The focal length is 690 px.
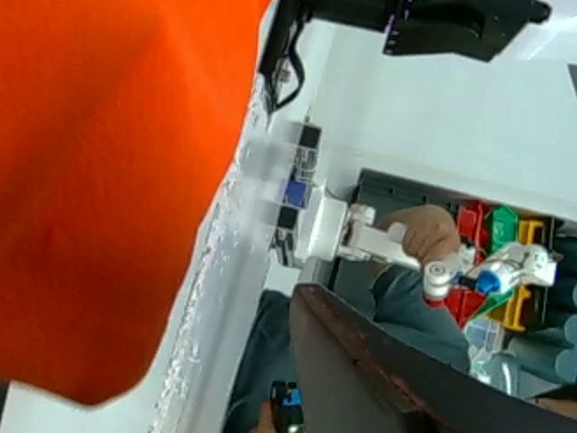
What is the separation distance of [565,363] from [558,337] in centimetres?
9.0

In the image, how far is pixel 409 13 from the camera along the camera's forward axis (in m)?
0.466

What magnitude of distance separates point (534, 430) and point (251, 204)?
507 millimetres

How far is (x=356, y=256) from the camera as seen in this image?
1172 mm

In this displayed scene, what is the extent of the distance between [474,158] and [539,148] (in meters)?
0.218

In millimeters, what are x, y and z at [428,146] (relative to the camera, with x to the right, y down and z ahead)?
(480, -246, 2511)

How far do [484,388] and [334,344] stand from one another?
0.026m

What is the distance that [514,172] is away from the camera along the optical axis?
2.503m

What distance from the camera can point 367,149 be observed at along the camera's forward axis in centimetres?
250.6

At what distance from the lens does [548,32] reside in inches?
17.92

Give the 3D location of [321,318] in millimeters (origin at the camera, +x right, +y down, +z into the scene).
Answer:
(5, 18, 123)

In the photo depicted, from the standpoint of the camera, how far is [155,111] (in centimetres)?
9.7

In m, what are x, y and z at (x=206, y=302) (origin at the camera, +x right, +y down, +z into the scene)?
(-0.058, 0.059, 0.474)

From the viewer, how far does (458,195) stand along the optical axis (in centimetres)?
250.6

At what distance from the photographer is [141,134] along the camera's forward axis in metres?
0.095

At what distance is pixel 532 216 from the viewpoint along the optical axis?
250.9cm
